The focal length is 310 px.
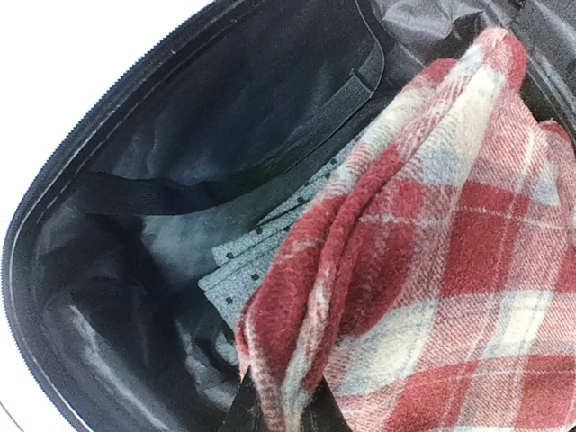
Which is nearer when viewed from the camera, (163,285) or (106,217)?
(106,217)

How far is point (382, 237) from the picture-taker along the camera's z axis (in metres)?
0.098

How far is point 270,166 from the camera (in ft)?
0.707

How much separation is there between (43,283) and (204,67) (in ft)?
0.505

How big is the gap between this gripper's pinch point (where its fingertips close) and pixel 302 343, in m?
0.027

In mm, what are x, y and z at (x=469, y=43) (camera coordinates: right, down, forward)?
(131, -122, 165)

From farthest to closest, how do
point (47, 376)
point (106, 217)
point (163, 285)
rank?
point (163, 285) → point (106, 217) → point (47, 376)

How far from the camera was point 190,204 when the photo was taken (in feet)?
0.651

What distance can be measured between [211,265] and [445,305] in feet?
0.508

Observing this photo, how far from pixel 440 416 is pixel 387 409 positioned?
3.8 cm

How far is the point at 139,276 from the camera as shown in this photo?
21.3 cm

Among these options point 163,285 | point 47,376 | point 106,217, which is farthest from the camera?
point 163,285

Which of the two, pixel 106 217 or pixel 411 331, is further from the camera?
pixel 106 217

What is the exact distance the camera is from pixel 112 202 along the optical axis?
0.162 metres

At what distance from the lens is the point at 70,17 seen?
0.232 meters

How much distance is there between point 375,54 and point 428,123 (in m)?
0.128

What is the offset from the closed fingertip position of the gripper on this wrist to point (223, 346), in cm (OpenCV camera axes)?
(-3.9, 3.4, 9.6)

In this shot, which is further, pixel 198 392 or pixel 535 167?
pixel 198 392

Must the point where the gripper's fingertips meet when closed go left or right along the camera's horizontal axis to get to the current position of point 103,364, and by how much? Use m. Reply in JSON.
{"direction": "left", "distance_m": 0.104}

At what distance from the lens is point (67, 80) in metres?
0.231

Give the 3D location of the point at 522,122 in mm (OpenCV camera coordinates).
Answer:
(120, -47, 117)

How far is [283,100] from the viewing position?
19.9cm

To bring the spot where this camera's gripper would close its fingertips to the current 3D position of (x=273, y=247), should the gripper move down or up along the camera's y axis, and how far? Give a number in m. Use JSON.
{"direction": "up", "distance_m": 0.035}

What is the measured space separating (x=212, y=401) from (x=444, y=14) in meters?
0.303

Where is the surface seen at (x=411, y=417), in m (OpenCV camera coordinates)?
(0.069, 0.106, 0.131)

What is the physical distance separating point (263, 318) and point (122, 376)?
131 mm

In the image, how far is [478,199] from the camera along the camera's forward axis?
130 millimetres
